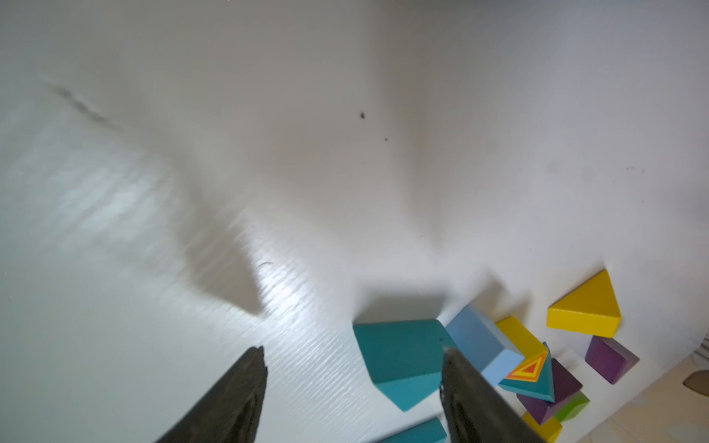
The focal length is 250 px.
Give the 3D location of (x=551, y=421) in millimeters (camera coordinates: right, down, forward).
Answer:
(241, 228, 301)

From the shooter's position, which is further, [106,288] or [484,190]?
[484,190]

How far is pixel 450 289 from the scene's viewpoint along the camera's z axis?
0.14 m

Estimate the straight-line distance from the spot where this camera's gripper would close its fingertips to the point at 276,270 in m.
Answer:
0.04

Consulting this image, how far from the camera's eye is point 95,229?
0.07 m

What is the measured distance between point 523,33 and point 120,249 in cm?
14.9

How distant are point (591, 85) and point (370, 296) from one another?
0.13 metres

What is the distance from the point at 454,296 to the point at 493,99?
0.329ft

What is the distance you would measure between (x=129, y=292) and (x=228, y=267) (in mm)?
31

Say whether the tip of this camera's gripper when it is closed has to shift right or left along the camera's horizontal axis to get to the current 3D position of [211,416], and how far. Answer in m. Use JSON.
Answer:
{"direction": "left", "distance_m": 0.036}

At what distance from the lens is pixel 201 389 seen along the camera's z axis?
0.11m

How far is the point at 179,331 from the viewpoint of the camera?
0.10 m

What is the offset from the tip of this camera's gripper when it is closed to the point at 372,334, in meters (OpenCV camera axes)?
(0.009, 0.004, 0.032)

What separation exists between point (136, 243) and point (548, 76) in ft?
0.52

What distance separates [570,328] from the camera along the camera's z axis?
20.3cm

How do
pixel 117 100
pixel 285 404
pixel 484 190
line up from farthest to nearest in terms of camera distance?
1. pixel 285 404
2. pixel 484 190
3. pixel 117 100

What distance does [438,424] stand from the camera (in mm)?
218

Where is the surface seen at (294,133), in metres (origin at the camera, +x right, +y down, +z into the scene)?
(-0.019, -0.026, 0.077)

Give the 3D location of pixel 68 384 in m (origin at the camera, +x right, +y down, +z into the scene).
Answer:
(-0.104, 0.055, 0.090)

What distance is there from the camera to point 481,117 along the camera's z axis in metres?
0.10

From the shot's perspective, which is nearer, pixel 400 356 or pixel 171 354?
pixel 171 354

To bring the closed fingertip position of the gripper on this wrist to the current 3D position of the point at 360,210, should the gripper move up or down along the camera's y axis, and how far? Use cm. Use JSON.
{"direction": "up", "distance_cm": 5.4}

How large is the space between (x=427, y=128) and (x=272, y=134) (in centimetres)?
5.5

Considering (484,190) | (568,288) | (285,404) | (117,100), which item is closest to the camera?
(117,100)

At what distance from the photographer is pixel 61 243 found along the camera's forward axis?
70 millimetres

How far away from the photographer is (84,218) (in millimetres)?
69

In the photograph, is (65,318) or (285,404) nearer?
(65,318)
